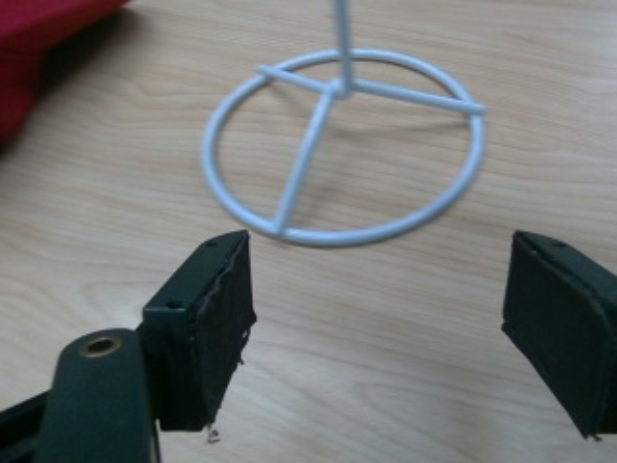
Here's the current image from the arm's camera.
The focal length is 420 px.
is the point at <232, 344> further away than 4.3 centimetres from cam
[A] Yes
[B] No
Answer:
A
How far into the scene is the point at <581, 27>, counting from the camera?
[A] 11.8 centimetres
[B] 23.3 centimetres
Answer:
B
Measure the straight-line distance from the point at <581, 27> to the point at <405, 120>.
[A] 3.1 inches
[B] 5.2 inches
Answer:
B
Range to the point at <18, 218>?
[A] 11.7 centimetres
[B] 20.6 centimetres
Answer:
B
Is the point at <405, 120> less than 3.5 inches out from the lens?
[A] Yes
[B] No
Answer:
B
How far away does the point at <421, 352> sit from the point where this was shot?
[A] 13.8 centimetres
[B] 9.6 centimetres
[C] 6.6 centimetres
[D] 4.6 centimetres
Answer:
A
